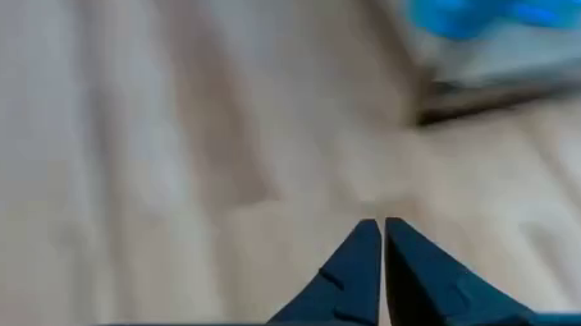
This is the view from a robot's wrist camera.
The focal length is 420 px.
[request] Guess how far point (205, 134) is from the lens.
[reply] 0.25 m
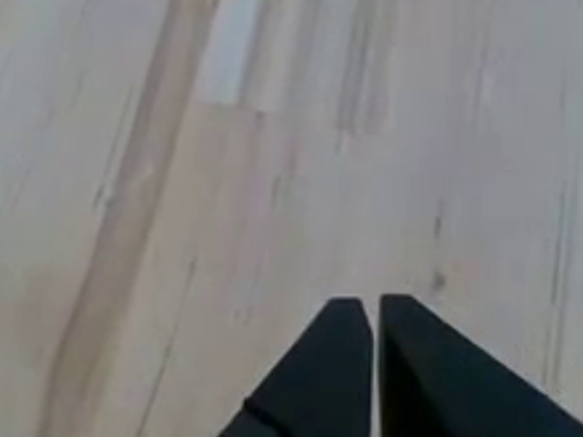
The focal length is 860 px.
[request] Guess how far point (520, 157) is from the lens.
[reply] 0.18 m
